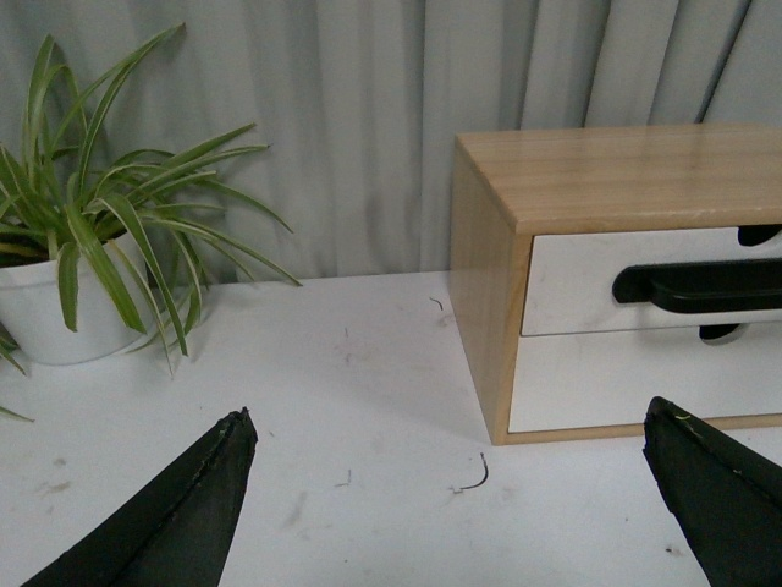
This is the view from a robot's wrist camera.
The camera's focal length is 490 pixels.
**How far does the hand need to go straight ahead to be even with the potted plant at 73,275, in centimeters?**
27 centimeters

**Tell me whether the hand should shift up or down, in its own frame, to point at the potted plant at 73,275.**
down

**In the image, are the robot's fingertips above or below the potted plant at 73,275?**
below

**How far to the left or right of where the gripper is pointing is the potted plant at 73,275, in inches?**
10 inches left

